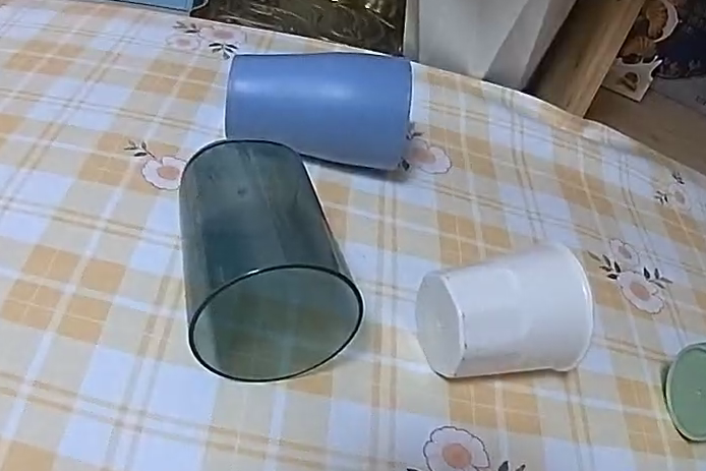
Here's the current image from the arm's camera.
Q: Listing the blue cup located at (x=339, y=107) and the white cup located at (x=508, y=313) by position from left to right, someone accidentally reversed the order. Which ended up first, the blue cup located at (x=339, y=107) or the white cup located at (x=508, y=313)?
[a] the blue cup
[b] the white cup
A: [b] the white cup
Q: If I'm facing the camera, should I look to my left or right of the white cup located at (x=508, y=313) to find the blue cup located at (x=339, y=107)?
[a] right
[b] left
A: [a] right
